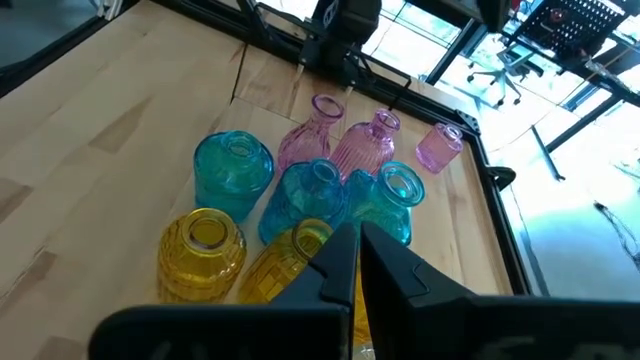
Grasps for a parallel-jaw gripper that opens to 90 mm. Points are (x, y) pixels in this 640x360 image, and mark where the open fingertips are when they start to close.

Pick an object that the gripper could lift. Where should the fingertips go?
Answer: [[427, 128], [459, 159]]

